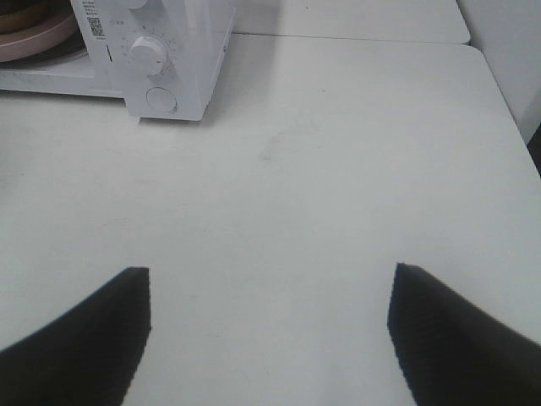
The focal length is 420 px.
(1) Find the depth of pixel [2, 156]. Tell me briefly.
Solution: Pixel [2, 156] sits 503 millimetres from the camera.
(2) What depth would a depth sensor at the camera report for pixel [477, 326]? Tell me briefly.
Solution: Measured from the camera, pixel [477, 326] is 85 millimetres away.
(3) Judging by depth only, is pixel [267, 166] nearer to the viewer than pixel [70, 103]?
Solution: yes
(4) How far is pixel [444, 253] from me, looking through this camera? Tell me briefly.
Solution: The distance from the camera to pixel [444, 253] is 416 millimetres.
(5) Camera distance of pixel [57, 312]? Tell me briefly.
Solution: Looking through the camera, pixel [57, 312] is about 374 millimetres away.
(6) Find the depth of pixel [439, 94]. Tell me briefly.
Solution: Pixel [439, 94] appears at a camera distance of 595 millimetres.
